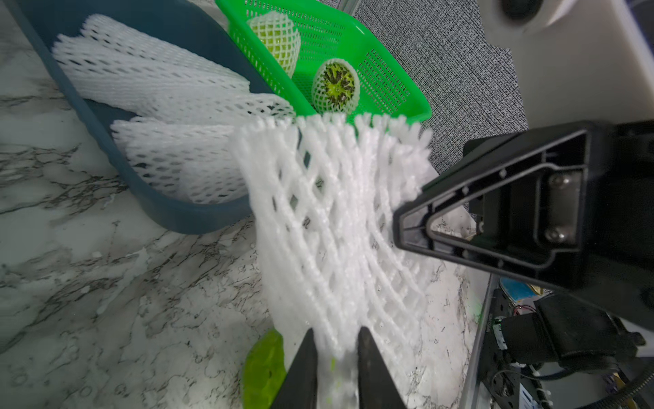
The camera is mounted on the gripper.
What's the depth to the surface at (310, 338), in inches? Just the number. 3.4
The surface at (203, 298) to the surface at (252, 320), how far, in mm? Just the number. 44
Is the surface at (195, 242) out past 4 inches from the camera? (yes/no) Yes.
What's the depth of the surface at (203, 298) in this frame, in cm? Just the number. 18.6
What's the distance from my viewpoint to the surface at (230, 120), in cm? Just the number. 19.4
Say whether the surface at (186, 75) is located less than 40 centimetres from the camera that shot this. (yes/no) Yes.
